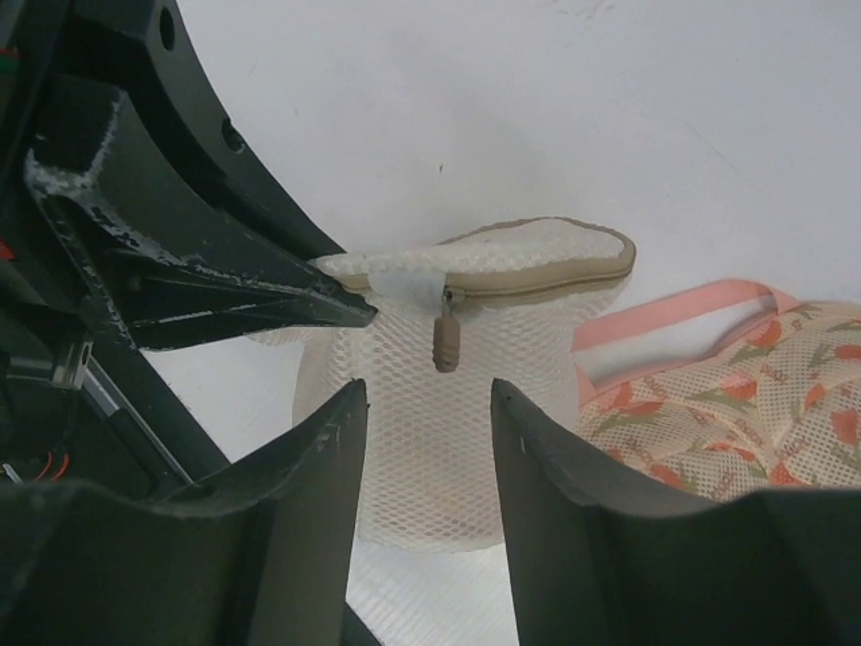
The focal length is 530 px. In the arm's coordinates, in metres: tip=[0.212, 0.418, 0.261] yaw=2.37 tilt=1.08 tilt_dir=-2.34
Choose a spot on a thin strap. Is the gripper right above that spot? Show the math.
Thin strap: pixel (650, 316)
Where the gripper would land: (431, 405)
Offset right in the image ≈ 0.163 m
Offset up in the image ≈ 0.075 m
Image right, in the arm's axes = (cos(yaw), sin(yaw)) = (cos(2.37), sin(2.37)) = (-0.717, 0.697)
Image up, in the arm's axes = (-sin(yaw), cos(yaw)) = (-0.697, -0.717)
Move = offset right * image right + offset up * image up = 0.163 * (-0.717, 0.697) + 0.075 * (-0.697, -0.717) = (-0.169, 0.060) m
Goal = tip + move = (0.212, 0.418) + (-0.169, 0.060) = (0.043, 0.478) m
Distance to move = sqrt((-0.169)^2 + 0.060^2) = 0.179 m
Lined up (within 0.02 m)? 0.179 >= 0.02, so no
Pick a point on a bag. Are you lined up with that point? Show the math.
Bag: pixel (501, 295)
Where the gripper would land: (431, 405)
Offset right in the image ≈ 0.023 m
Offset up in the image ≈ 0.029 m
Image right, in the arm's axes = (cos(yaw), sin(yaw)) = (cos(2.37), sin(2.37)) = (-0.717, 0.697)
Image up, in the arm's axes = (-sin(yaw), cos(yaw)) = (-0.697, -0.717)
Move = offset right * image right + offset up * image up = 0.023 * (-0.717, 0.697) + 0.029 * (-0.697, -0.717) = (-0.037, -0.005) m
Goal = tip + move = (0.212, 0.418) + (-0.037, -0.005) = (0.175, 0.413) m
Distance to move = sqrt((-0.037)^2 + (-0.005)^2) = 0.037 m
Lined up (within 0.02 m)? 0.037 >= 0.02, so no
